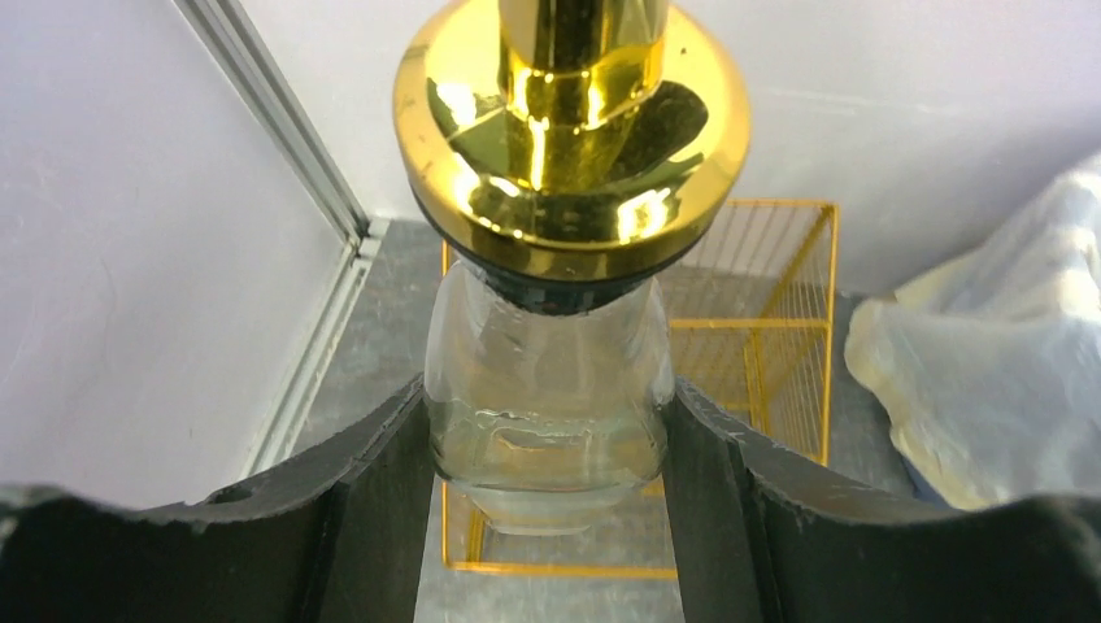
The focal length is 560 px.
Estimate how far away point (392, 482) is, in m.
0.095
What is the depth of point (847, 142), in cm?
43.5
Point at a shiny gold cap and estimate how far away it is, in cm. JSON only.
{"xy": [571, 104], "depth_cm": 6.7}
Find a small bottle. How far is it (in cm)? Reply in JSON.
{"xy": [548, 386], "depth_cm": 11.1}
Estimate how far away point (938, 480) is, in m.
0.391
